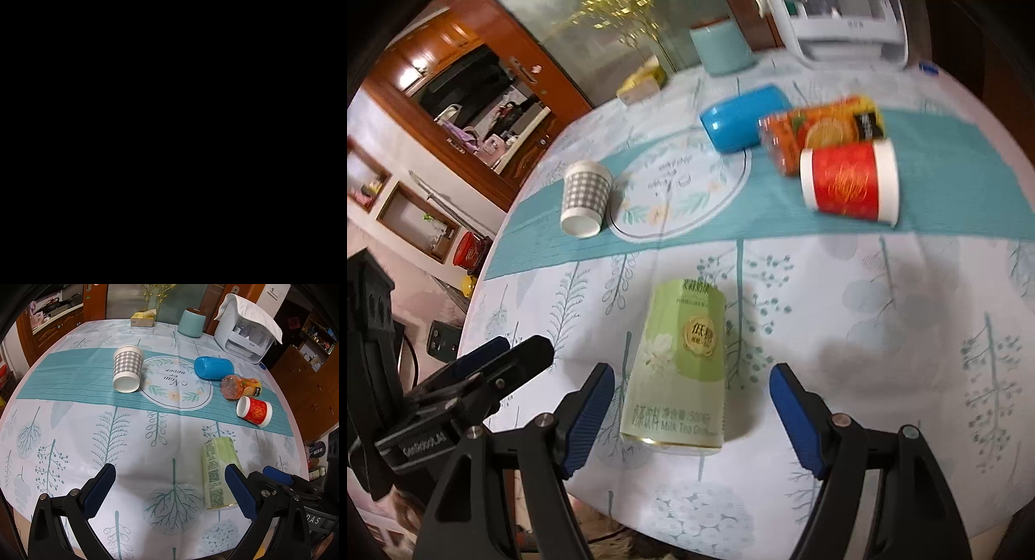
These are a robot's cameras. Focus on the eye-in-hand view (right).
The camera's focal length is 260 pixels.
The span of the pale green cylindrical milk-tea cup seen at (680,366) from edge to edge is 5.5 cm.
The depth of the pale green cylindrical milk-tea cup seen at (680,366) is 14.2 cm.
